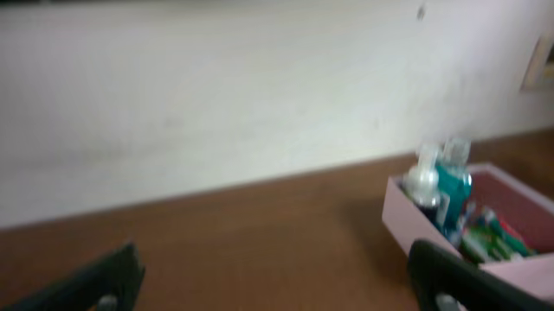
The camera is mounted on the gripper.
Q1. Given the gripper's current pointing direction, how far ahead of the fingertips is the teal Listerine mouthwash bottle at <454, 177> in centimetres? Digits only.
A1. 28.2

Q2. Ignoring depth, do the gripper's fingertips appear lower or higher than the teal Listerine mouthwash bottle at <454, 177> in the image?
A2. lower

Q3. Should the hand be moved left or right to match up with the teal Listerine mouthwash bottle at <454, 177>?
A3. right

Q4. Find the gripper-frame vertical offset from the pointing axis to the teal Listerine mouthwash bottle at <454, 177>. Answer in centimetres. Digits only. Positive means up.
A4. -13.5

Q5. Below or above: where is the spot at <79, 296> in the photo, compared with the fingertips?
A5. below

